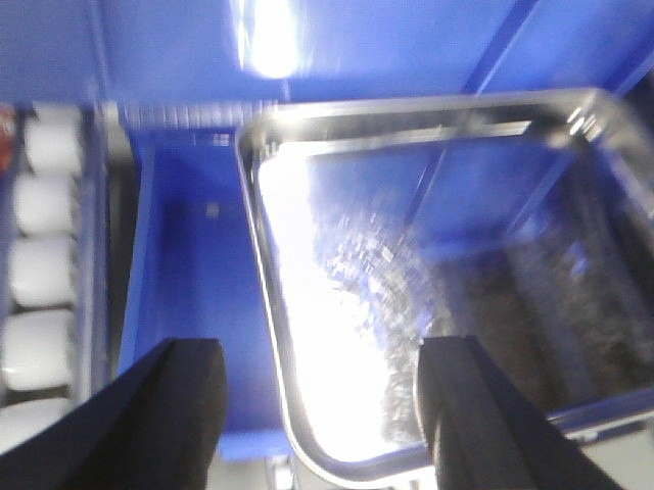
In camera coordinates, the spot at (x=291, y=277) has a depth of 11 inches.
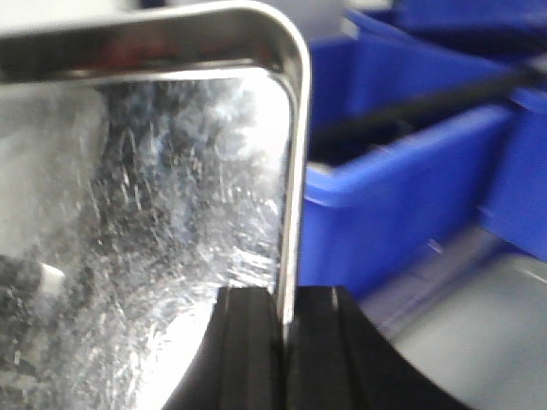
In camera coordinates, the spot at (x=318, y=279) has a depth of 16 inches.
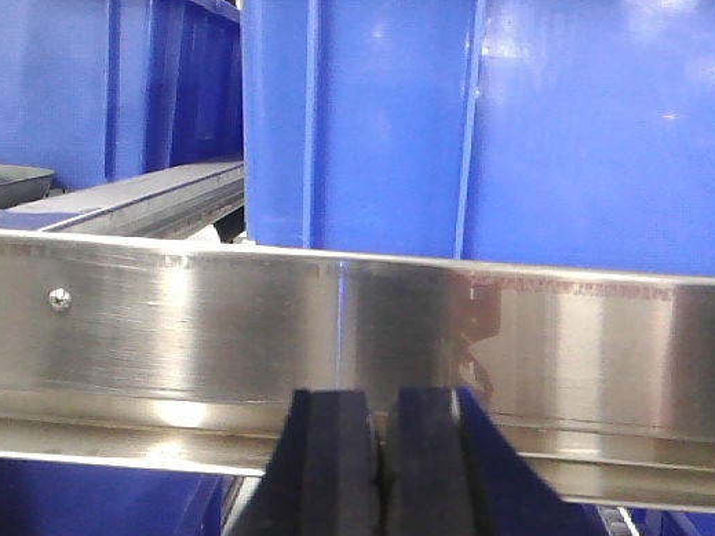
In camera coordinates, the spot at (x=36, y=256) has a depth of 10 inches.
